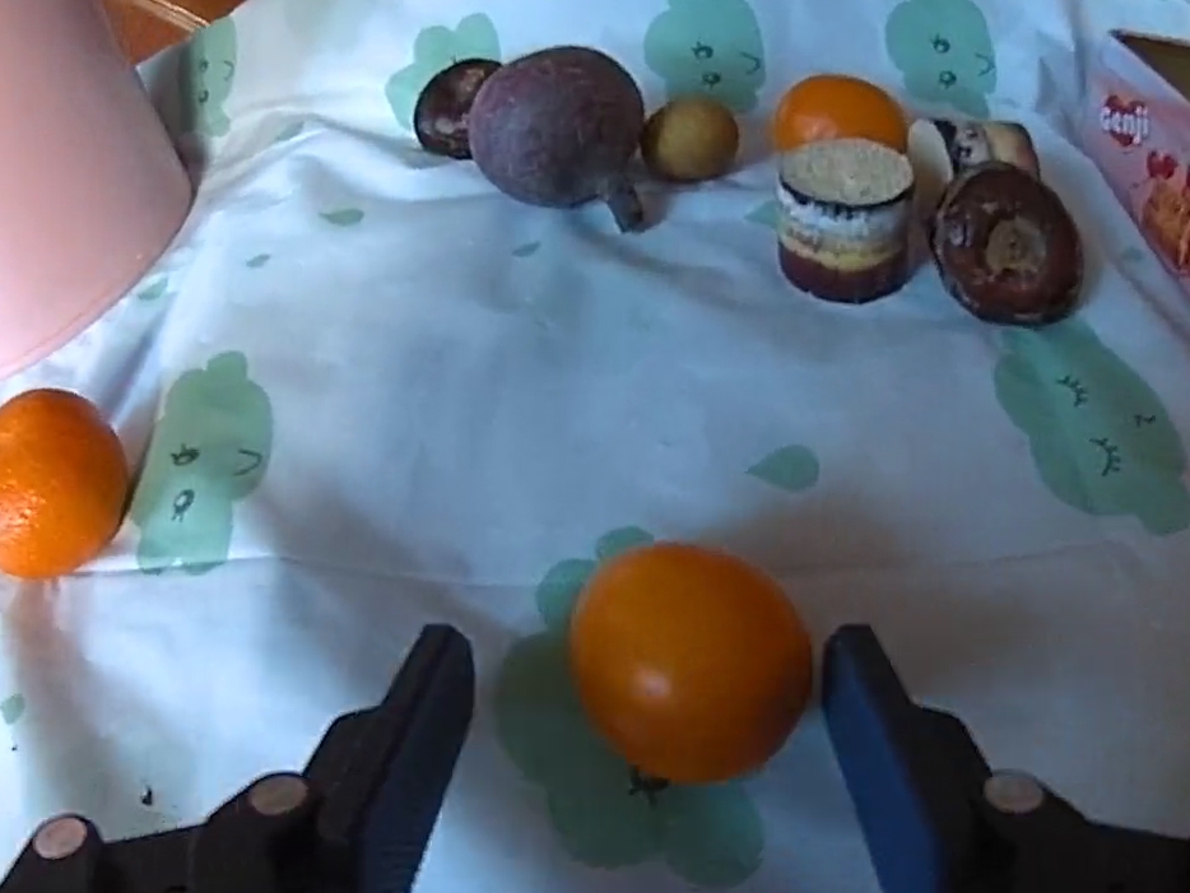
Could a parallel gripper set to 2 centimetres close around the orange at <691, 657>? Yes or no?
No
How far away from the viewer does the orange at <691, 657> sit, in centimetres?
10.3 centimetres
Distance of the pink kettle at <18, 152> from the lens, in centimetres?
17.8 centimetres
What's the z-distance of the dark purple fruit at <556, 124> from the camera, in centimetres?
19.4 centimetres
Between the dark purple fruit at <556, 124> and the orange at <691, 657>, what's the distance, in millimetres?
149 millimetres
